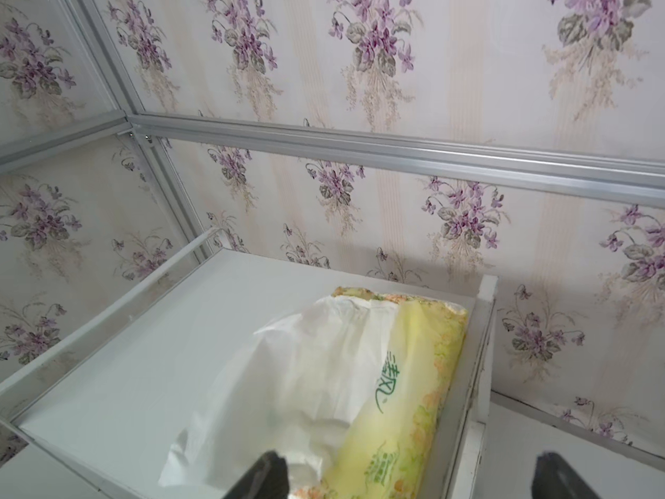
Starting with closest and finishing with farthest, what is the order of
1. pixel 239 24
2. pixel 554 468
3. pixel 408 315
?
1. pixel 554 468
2. pixel 408 315
3. pixel 239 24

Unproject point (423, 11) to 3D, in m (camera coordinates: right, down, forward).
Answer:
(0.098, -0.232, 0.371)

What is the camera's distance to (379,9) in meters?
0.40

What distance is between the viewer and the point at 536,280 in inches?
17.01

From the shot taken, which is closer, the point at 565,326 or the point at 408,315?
the point at 408,315

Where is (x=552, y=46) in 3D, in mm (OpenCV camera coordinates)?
(208, -180, 309)

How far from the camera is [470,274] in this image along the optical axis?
50.0 centimetres

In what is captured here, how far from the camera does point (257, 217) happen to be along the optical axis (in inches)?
29.37

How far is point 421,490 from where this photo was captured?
147 mm

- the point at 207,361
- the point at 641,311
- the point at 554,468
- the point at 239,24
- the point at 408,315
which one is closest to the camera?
the point at 554,468

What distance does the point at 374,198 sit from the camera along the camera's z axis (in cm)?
54.4

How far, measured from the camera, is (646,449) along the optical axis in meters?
0.44

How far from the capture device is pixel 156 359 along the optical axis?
0.980 ft

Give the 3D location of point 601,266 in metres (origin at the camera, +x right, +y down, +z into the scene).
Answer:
(0.321, 0.018, 0.368)

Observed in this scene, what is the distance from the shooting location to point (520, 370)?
20.45 inches

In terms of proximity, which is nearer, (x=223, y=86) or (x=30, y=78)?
(x=223, y=86)

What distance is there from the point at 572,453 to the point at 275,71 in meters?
0.67

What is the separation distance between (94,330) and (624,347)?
57.0 cm

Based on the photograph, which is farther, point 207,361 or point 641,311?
point 641,311

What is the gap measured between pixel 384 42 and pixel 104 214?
63.7 centimetres

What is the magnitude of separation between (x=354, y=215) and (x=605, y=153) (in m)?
0.36

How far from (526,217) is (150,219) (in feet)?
2.51

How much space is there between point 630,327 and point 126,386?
1.729 ft
